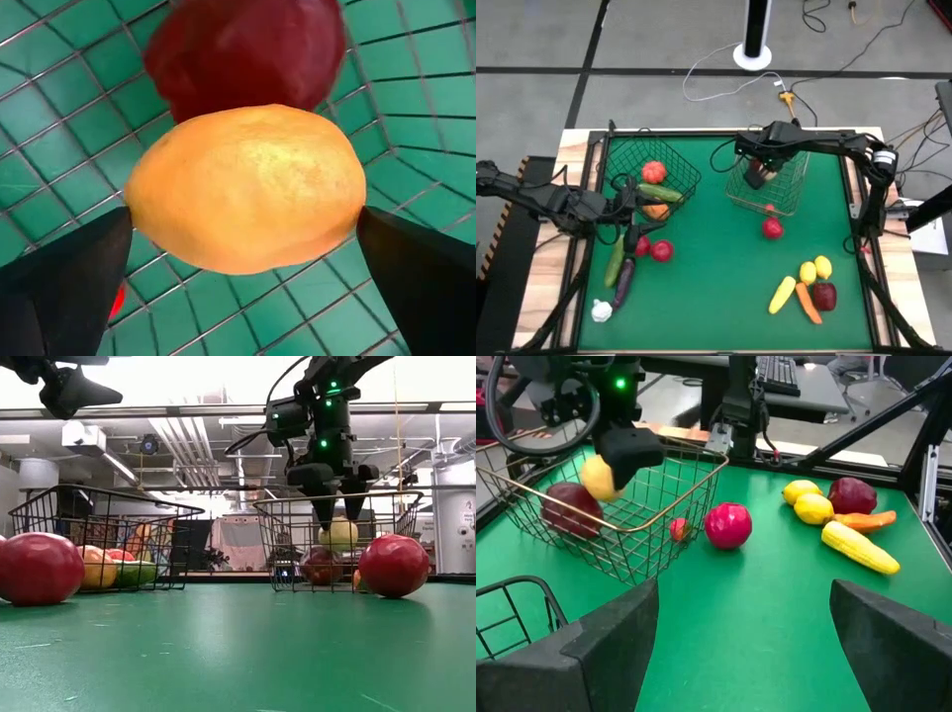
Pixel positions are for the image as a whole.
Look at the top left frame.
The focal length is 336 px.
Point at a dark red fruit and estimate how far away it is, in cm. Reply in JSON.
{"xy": [244, 46], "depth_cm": 12.8}
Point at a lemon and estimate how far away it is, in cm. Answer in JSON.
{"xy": [245, 187], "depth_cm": 9.5}
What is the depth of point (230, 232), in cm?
9.6
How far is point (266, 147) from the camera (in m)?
0.10
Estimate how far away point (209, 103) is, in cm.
13.8
